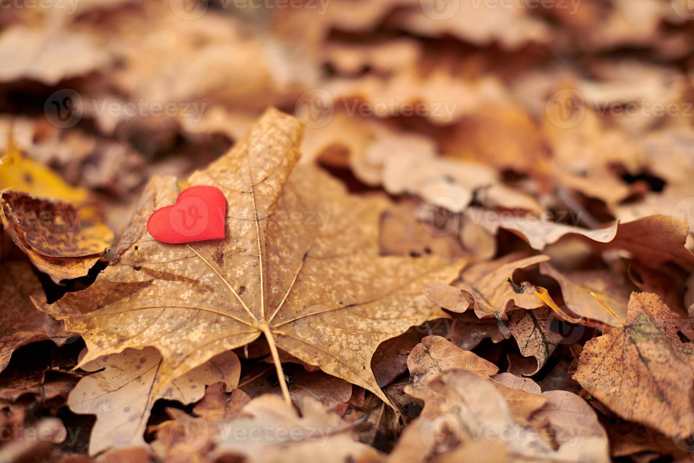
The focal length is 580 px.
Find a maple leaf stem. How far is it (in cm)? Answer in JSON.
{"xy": [276, 362], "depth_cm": 19.3}
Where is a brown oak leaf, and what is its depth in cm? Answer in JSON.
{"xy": [139, 393], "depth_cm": 20.1}
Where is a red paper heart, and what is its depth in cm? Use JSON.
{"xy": [190, 217], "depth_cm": 21.8}
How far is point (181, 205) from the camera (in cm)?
22.2
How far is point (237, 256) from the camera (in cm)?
21.5
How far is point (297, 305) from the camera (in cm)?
21.4
